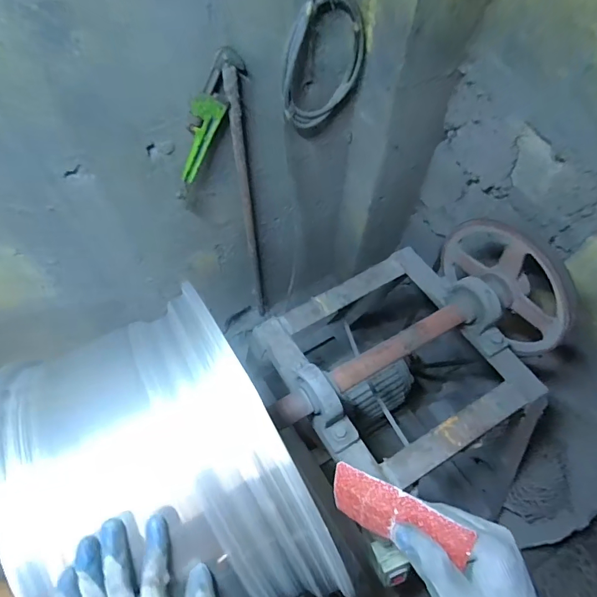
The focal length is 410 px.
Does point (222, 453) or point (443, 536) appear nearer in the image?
point (443, 536)

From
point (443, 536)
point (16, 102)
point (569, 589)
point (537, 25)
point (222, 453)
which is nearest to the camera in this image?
point (443, 536)

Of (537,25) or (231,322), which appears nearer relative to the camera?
(537,25)

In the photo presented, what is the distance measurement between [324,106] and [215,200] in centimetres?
29.8

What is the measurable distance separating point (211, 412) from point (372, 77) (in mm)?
706

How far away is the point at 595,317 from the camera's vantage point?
0.837 meters

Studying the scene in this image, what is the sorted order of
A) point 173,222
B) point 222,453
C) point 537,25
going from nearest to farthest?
point 222,453 → point 537,25 → point 173,222

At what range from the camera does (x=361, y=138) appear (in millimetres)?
923

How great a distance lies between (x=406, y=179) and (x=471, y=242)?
217 millimetres

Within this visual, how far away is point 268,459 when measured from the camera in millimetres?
401

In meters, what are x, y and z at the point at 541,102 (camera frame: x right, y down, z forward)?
(0.410, -0.329, 0.729)

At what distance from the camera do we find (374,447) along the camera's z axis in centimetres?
119.7

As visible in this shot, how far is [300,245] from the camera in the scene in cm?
116.3

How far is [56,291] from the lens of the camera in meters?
0.849

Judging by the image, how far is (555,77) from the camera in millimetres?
692

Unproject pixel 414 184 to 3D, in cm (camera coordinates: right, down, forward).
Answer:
(29.2, -28.7, 107.2)

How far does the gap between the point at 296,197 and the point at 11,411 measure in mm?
770

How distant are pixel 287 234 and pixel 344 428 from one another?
23.47 inches

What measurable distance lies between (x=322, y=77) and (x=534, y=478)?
3.182 feet

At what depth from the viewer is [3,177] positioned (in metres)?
0.635

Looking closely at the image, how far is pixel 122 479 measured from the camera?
0.393 meters

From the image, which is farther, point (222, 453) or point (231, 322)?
point (231, 322)

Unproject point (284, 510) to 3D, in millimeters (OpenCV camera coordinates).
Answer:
(-15, 212, 404)
